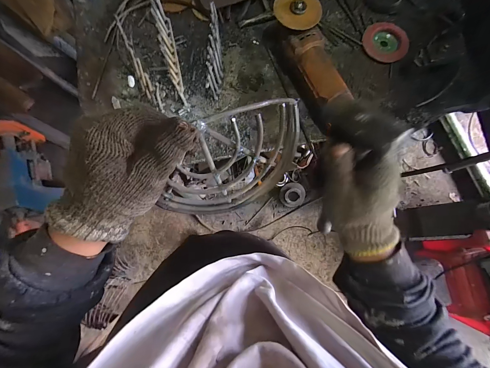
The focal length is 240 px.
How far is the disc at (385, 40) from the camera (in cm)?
50.0
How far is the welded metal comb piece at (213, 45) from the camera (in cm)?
44.5
